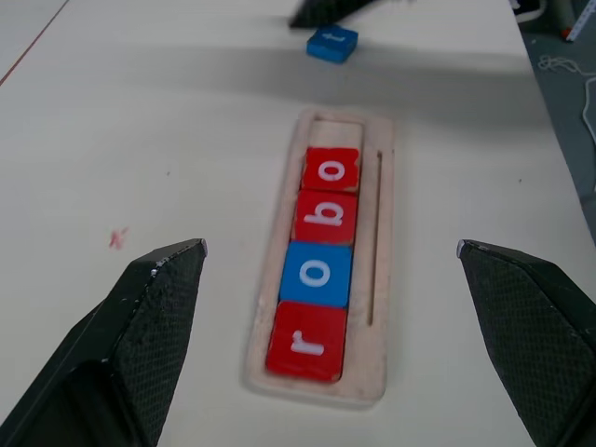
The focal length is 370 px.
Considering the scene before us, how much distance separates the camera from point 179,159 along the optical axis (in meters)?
0.215

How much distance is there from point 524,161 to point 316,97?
0.133 meters

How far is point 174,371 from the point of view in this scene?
0.079 m

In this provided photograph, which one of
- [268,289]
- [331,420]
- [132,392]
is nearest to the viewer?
[132,392]

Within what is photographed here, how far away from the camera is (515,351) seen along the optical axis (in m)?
0.078

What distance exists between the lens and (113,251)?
0.604 feet

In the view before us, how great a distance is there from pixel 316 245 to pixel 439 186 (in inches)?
3.19

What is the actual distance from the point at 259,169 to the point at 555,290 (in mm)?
165

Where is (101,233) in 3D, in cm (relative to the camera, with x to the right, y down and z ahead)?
(-10.2, 0.4, 19.0)

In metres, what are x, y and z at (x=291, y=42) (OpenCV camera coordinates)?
(-0.005, -0.136, 0.272)

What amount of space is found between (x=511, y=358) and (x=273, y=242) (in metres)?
0.121

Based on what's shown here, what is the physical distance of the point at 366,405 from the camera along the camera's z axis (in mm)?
149

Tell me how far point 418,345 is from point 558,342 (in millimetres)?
102

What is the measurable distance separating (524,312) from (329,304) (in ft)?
0.314

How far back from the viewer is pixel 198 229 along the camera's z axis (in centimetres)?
19.1

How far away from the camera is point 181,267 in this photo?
3.30 inches

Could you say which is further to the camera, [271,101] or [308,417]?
[271,101]

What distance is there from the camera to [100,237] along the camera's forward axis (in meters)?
0.188

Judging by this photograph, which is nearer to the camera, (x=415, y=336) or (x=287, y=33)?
(x=415, y=336)

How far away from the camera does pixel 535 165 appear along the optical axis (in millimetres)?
213

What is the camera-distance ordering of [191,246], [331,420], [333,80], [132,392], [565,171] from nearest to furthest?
[132,392], [191,246], [331,420], [565,171], [333,80]

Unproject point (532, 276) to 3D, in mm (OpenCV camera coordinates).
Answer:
(47, 10, 73)

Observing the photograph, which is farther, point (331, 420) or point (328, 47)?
point (328, 47)
